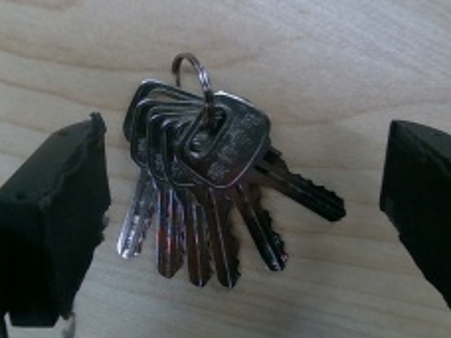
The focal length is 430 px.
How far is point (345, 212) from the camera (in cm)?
12.1
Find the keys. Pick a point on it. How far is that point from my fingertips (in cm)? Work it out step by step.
Where the fingertips would meet: at (244, 149), depth ≈ 11.2 cm
Keys: at (202, 184), depth ≈ 11.9 cm
Ahead = object depth - fingertip depth = 11.9 - 11.2 = 0.7 cm
Right of the fingertips ≈ -1.1 cm
Down from the fingertips ≈ 1.0 cm
Straight-line distance = √(ahead² + right² + down²) = √(0.7² + (-1.1)² + 1.0²) = 1.6 cm
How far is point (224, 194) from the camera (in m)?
0.119
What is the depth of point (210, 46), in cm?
11.9
